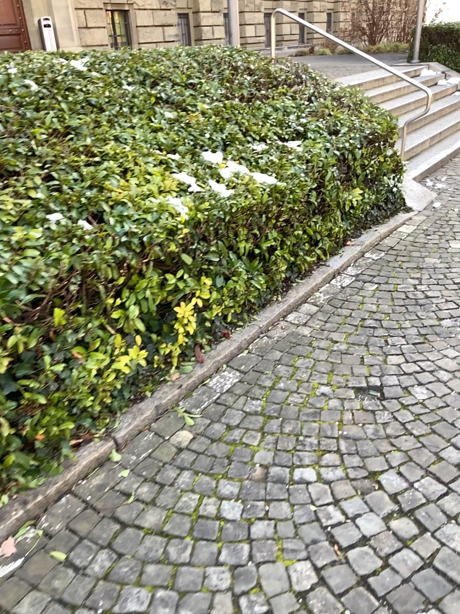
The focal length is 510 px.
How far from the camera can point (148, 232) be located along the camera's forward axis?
2406 millimetres

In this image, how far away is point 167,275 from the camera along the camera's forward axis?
8.22ft

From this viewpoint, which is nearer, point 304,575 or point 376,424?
point 304,575

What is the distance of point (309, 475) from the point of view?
202 cm

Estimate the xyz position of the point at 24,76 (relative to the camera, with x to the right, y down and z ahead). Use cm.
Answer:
(-124, -135, 305)

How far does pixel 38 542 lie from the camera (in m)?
1.82

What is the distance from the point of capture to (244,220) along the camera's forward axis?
3.00m

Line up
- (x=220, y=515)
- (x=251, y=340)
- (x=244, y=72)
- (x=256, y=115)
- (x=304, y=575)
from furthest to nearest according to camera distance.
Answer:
(x=244, y=72)
(x=256, y=115)
(x=251, y=340)
(x=220, y=515)
(x=304, y=575)

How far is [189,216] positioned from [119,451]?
1195 millimetres

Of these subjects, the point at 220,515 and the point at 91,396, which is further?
the point at 91,396

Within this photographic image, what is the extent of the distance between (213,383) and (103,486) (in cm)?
79

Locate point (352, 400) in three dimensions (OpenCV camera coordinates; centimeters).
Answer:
(59, 48, 243)

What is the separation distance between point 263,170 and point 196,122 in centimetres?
55

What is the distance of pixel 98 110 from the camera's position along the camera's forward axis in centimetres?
292

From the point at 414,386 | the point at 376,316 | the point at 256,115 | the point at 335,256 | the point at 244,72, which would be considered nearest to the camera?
the point at 414,386

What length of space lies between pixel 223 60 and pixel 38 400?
3609 millimetres

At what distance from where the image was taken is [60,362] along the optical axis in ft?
6.70

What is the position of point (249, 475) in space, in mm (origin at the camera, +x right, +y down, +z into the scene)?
(81, 704, 2043)

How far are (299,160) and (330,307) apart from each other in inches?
41.3

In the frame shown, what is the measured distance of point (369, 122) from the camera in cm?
447

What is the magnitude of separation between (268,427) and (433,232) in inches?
110

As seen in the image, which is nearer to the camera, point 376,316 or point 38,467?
point 38,467

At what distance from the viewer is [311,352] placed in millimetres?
2842
